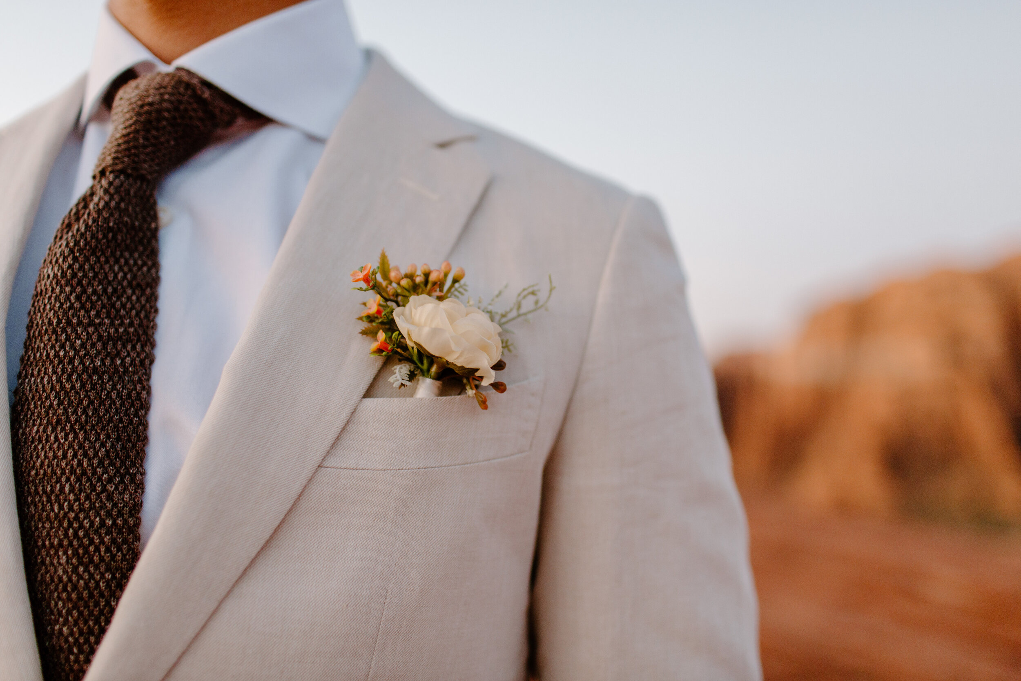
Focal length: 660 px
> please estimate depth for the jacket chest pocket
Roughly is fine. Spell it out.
two hundred seventy-seven millimetres
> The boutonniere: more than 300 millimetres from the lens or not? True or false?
false
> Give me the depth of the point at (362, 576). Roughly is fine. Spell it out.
two hundred sixty-two millimetres
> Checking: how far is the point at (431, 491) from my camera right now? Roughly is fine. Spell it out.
two hundred seventy-four millimetres
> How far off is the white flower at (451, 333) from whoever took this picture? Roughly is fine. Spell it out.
two hundred fifty-five millimetres
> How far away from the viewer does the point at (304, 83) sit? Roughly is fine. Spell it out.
three hundred fifty-four millimetres
